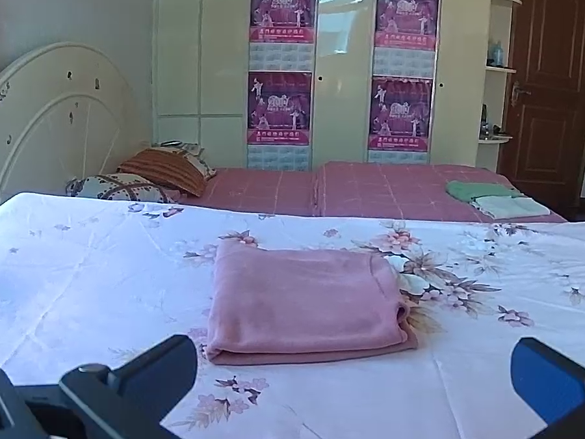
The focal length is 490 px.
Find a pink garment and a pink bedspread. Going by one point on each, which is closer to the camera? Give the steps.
Pink garment: pixel (307, 305), depth ≈ 59.9 cm
Pink bedspread: pixel (389, 192), depth ≈ 208.0 cm
Comparison: 59.9 < 208.0
Closer to the camera: pink garment
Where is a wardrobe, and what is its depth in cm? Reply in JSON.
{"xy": [343, 45], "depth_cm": 279.5}
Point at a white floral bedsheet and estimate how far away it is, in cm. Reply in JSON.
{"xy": [44, 292], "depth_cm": 58.6}
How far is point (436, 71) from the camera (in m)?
2.92
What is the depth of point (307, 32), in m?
2.74
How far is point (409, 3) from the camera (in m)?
2.74
